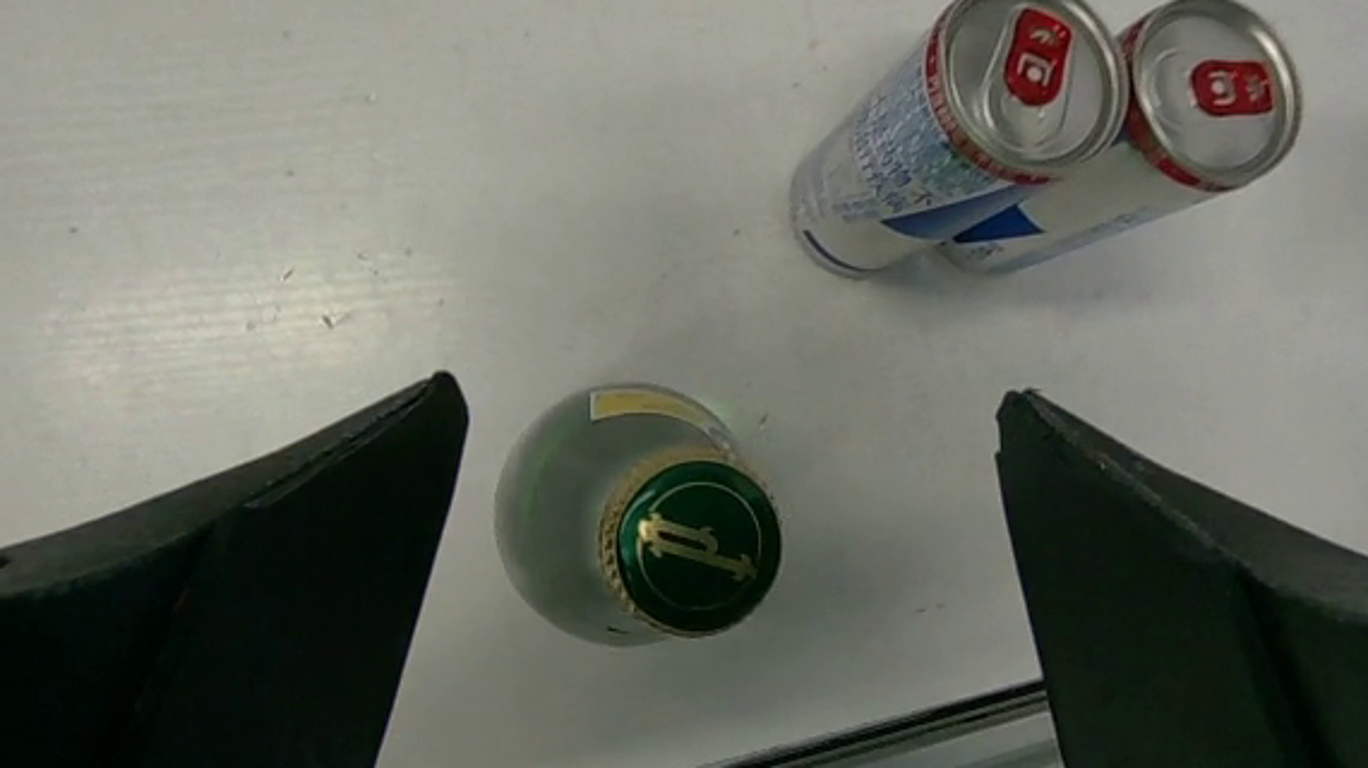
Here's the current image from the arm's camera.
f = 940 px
### Camera-to-can at <1004, 97> range?
A: 0.050 m
B: 0.106 m
C: 0.488 m
D: 0.228 m
D

### Edge to edge, how wide is the can at <1004, 97>?
A: 0.029 m
B: 0.045 m
C: 0.018 m
D: 0.072 m
B

